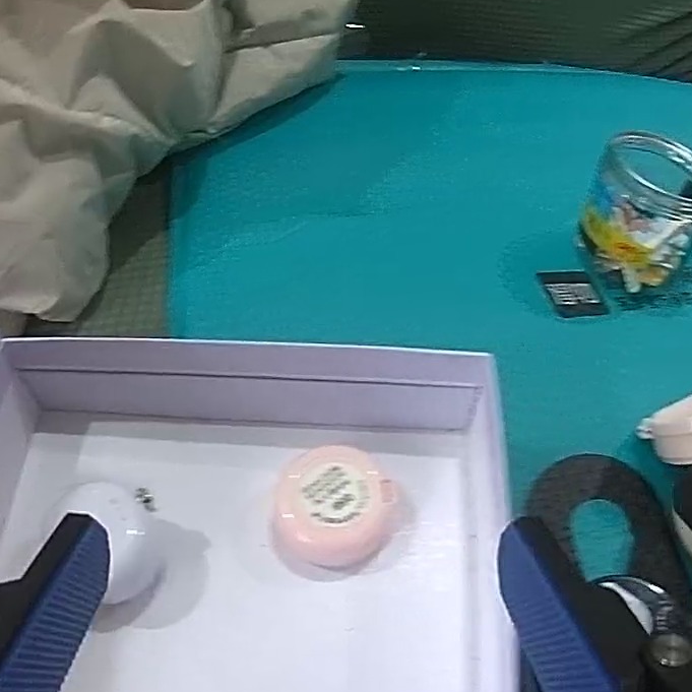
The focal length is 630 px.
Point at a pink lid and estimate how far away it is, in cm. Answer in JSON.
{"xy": [333, 498], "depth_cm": 24.6}
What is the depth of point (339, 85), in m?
0.506
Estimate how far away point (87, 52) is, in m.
0.302
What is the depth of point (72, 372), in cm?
27.9
